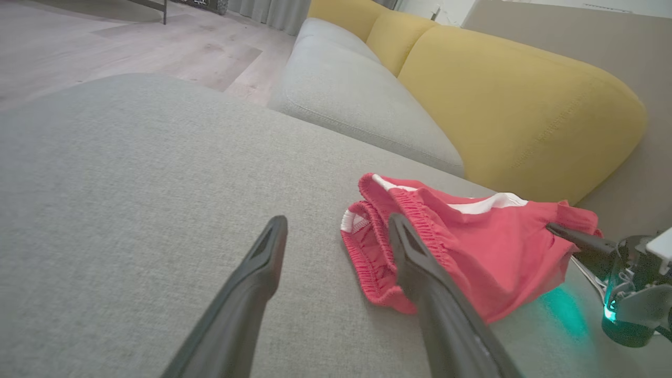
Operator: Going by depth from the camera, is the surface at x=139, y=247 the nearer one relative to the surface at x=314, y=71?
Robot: Yes
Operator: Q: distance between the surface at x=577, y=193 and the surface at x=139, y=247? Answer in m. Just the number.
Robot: 0.964
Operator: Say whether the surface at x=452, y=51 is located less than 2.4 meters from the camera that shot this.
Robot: Yes
